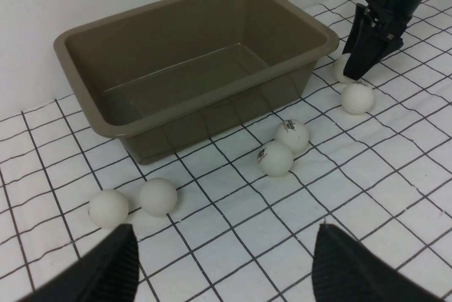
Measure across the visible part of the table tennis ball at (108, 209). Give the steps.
Actual size ~ 3.9 cm
Edges: (88, 209), (128, 209)
Size in pixels = 128 - 88 = 40 px
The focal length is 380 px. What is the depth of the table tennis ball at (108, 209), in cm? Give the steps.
Distance = focal length * actual size / size in pixels = 380 * 3.9 / 40 = 37.0 cm
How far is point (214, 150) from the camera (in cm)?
45.8
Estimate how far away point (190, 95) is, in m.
0.52
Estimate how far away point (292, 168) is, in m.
0.43
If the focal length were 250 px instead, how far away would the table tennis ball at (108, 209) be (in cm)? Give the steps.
Distance = focal length * actual size / size in pixels = 250 * 3.9 / 40 = 24.4 cm
